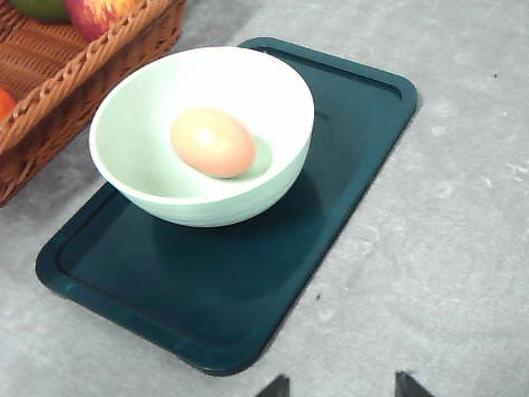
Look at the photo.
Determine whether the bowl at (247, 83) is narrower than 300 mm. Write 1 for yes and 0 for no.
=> 1
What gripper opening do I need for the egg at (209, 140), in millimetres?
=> 55
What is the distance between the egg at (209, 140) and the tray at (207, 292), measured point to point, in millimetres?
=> 98
